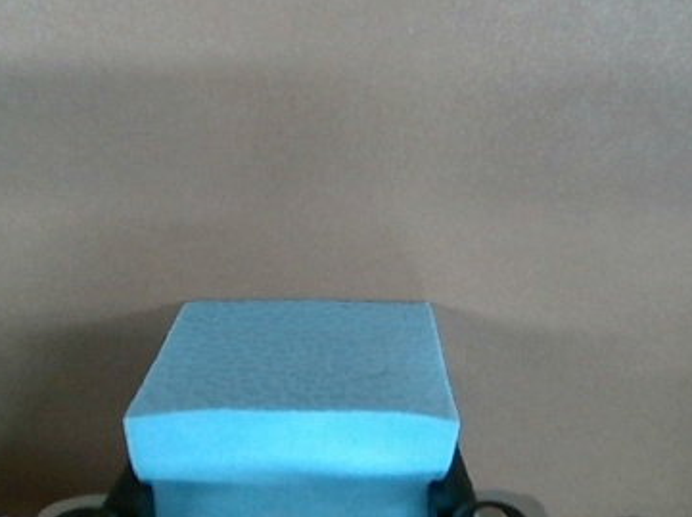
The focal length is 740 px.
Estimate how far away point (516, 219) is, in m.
0.176
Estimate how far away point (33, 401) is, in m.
0.186
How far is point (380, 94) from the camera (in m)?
0.171
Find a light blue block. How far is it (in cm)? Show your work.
Position in the image: (292, 427)
Edges: (135, 470), (445, 470)
Apparent size = 445 - 135 = 310 px
Physical size ≈ 5.3 cm
Depth = focal length × physical size / apparent size = 740 × 5.3 / 310 = 12.7 cm
